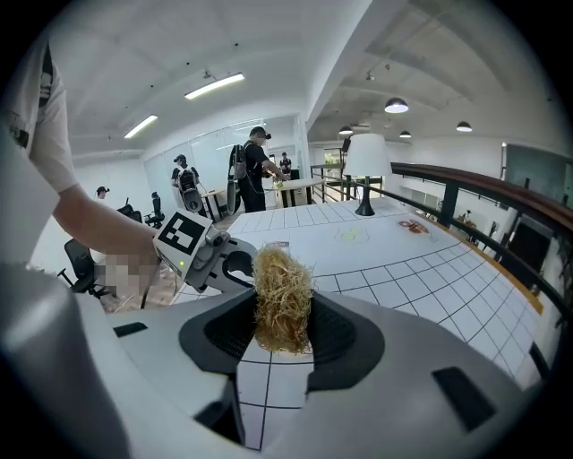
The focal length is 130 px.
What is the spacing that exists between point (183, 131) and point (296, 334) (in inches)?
198.24

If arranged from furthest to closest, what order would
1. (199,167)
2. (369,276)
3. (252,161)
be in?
(199,167), (252,161), (369,276)

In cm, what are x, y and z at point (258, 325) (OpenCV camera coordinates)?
(-1.9, 7.3, 8.5)

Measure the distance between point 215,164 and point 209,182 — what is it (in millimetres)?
561

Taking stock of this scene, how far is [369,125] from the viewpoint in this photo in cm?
418.4

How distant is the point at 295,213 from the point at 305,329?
2.277ft

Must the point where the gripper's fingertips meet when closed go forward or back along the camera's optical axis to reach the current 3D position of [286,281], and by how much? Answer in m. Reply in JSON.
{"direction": "back", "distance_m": 0.019}

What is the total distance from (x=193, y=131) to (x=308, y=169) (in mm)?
3483

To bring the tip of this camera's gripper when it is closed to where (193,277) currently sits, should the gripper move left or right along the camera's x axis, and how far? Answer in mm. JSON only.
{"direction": "left", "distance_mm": 132}

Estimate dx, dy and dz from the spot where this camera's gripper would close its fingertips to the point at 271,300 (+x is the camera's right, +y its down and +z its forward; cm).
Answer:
(-0.1, -0.3, -2.3)

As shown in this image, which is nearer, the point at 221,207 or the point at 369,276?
the point at 369,276

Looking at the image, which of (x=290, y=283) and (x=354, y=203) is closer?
(x=290, y=283)

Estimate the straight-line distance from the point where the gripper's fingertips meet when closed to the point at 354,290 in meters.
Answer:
0.245

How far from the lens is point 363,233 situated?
0.468 metres

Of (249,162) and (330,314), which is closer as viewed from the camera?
(330,314)

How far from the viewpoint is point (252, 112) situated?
2836mm

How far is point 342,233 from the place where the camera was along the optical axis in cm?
49.2

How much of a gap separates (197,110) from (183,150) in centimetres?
124.0

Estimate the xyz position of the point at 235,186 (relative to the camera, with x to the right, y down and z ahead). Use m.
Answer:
(-0.528, -0.417, 1.387)

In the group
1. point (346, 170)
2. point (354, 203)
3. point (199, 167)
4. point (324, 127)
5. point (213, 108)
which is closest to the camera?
point (346, 170)

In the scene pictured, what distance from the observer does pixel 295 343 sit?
8.0cm

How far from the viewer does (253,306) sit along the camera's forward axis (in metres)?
0.085

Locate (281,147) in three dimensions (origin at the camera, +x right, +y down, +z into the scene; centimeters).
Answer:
(-8.0, -241.5, 386.2)

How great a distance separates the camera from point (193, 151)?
3276 mm

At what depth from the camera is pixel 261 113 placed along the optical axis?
2.848m

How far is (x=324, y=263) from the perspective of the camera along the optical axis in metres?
0.365

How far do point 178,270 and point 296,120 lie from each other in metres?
3.972
